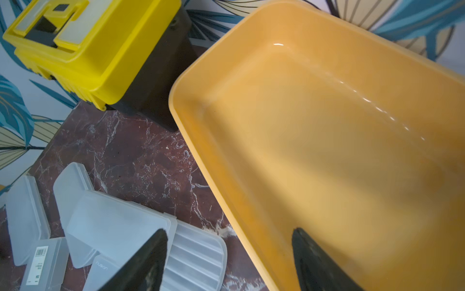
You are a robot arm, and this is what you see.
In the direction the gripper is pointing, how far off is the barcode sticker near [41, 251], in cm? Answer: 12.3 cm
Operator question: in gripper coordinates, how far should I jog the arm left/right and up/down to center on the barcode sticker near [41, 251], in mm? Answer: left by 352 mm; down by 217 mm
